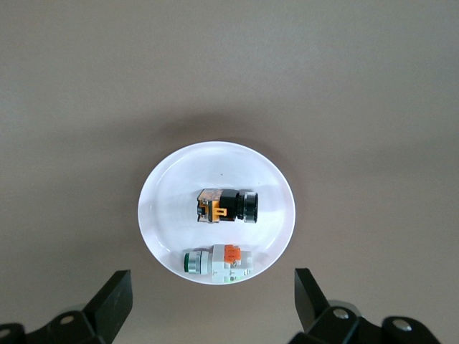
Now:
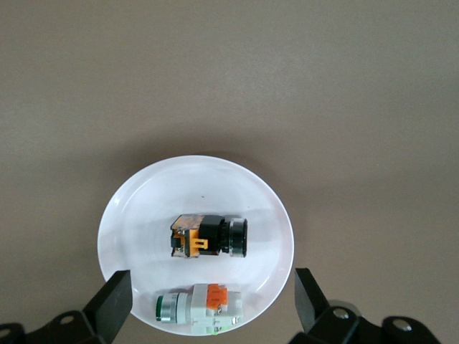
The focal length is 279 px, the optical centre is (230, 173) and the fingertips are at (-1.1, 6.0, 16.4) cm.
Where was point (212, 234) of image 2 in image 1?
[230, 205]
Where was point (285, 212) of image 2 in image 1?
[289, 188]
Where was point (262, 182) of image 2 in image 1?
[270, 163]
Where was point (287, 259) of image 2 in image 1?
[289, 226]
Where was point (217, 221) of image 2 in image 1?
[234, 194]
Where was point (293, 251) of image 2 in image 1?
[294, 219]
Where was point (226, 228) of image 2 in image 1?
[241, 200]
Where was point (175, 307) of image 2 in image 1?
[199, 261]
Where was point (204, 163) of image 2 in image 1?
[222, 147]
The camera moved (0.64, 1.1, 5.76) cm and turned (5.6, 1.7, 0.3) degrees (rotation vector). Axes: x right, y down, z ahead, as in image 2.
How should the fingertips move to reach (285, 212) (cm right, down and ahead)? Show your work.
Match in image 1: (289, 188)
Lens distortion: small
Without the rotation = (289, 188) rotated by (-5.6, -1.7, -0.3) degrees = (281, 215)
Disparity in x = 281 − 285 = -4 px, too small to triangulate
Estimated depth ≈ 26.1 cm
Right of the camera = (x − centre x) × depth / focal length = (285 − 230) × 26.1 / 279 = 5.1 cm
Down from the camera = (y − centre y) × depth / focal length = (212 − 173) × 26.1 / 279 = 3.6 cm
Offset = (right, down, depth) − fingertips = (5.1, 3.6, 26.1) − (-1.1, 6.0, 16.4) = (6.2, -2.4, 9.7) cm
Between the fingers? no
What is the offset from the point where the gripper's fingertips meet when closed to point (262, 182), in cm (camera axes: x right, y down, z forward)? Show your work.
Match in image 1: (270, 163)
Lens distortion: small
Without the rotation = (270, 163) rotated by (-5.6, -1.7, -0.3) degrees = (262, 190)
Disparity in y = 190 − 182 = 8 px, too small to triangulate
Estimated depth ≈ 25.5 cm
Right of the camera = (x − centre x) × depth / focal length = (262 − 230) × 25.5 / 279 = 2.9 cm
Down from the camera = (y − centre y) × depth / focal length = (182 − 173) × 25.5 / 279 = 0.8 cm
Offset = (right, down, depth) − fingertips = (2.9, 0.8, 25.5) − (-1.1, 6.0, 16.4) = (4.0, -5.2, 9.1) cm
Between the fingers? no
